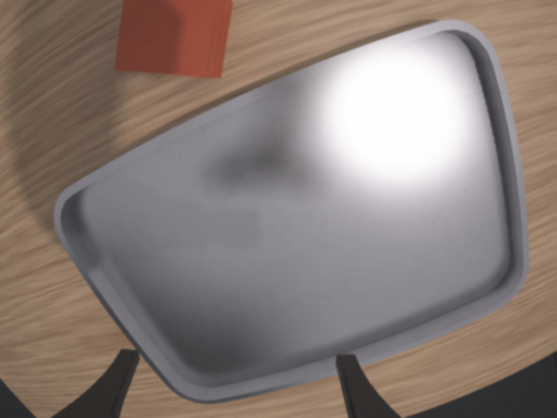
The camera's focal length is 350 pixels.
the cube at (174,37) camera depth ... 0.135m.
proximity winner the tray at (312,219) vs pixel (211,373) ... The tray at (312,219).
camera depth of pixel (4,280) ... 0.239m.
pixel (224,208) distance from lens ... 0.209m.
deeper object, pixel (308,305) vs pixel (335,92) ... Pixel (308,305).
